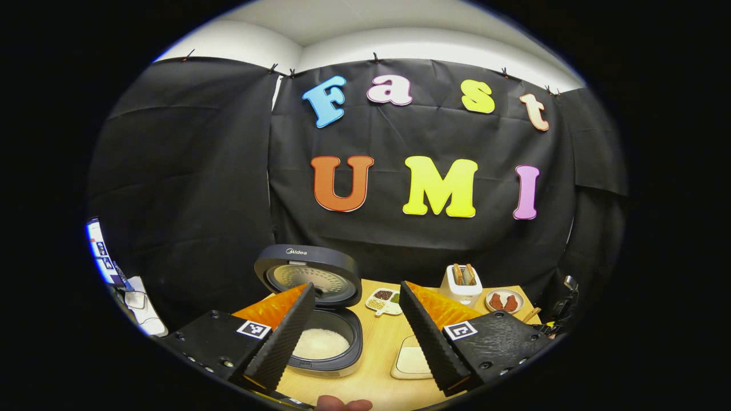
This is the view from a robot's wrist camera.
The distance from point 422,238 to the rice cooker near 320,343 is 635 mm.
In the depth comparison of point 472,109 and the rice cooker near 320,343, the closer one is the rice cooker near 320,343.
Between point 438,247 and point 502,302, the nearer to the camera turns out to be point 502,302.
